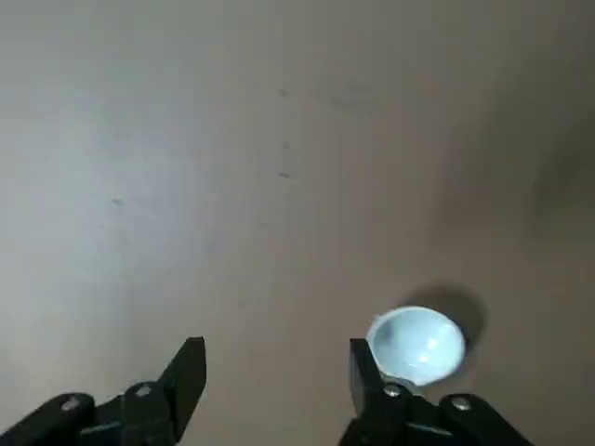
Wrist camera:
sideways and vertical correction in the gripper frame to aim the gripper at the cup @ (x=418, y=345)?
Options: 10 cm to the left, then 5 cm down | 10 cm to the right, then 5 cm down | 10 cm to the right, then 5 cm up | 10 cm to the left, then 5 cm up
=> 10 cm to the right, then 5 cm down
